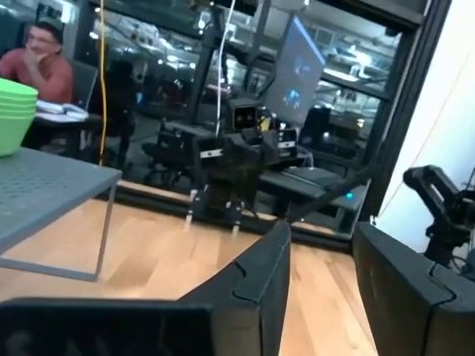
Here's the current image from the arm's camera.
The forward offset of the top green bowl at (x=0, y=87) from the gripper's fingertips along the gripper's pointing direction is 223 mm.
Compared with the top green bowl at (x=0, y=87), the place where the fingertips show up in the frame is lower.
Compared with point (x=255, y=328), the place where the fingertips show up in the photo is higher.
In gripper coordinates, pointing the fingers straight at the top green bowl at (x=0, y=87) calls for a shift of 286 mm to the left and 37 mm up.
